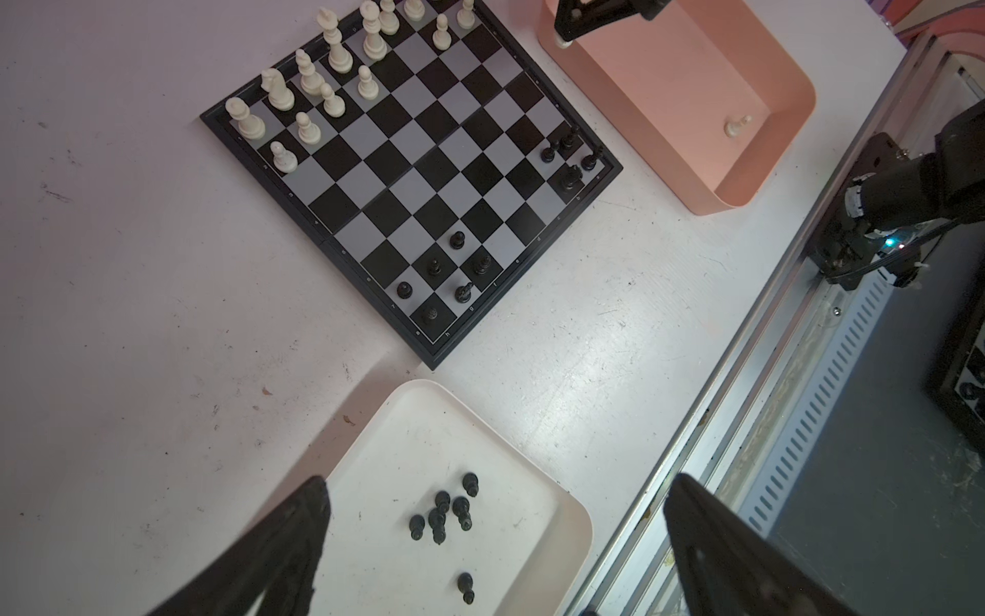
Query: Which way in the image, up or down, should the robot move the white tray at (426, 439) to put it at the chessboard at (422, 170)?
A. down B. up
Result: B.
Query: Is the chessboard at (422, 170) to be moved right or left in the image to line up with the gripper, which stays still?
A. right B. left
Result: A.
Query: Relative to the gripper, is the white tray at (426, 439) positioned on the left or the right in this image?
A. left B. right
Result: A.
